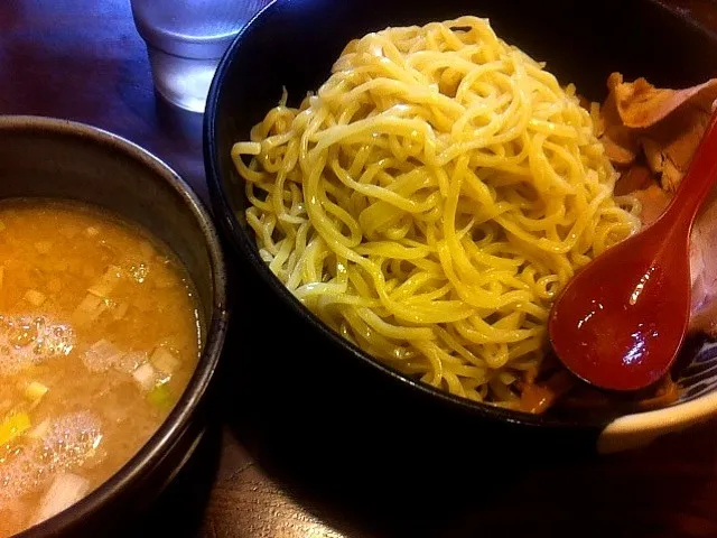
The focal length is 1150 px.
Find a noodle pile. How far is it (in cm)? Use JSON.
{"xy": [434, 202], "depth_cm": 44.2}
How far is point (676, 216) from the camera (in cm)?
44.8
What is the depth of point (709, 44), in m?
0.49
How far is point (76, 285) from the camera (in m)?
0.44
